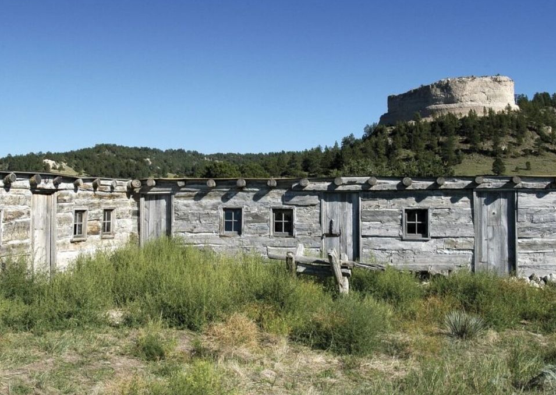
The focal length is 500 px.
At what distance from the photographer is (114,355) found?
7296mm

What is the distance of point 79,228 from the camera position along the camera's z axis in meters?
13.3

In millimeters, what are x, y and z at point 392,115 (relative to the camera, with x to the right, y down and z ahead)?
(15181, -10861, 67277)

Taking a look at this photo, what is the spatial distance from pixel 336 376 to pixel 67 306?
16.0 feet

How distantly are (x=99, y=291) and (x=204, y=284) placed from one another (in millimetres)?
2138

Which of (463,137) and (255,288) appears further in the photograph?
(463,137)

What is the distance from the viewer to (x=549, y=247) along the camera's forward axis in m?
13.5

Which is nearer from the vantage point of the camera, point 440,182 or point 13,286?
point 13,286

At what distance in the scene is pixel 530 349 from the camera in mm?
7978

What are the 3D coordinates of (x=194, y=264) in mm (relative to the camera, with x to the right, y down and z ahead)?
(-1984, 1586, 11929)

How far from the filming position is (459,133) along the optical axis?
47213 millimetres

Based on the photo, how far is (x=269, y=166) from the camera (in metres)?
46.5

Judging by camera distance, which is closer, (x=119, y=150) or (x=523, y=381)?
(x=523, y=381)

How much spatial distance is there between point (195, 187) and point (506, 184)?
27.4 feet

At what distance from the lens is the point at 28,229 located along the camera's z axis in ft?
38.2

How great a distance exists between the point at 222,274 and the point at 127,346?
3.27m

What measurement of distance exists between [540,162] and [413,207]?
3033 cm

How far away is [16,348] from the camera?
730 cm

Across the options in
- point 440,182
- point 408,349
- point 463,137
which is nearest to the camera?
point 408,349

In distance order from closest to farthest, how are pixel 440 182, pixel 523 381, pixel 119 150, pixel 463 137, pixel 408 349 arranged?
pixel 523 381 < pixel 408 349 < pixel 440 182 < pixel 463 137 < pixel 119 150

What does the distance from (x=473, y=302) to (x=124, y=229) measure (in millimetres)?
9719

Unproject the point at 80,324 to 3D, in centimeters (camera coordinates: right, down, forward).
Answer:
(-336, 216, 848)

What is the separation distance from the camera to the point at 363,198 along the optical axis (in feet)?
45.1
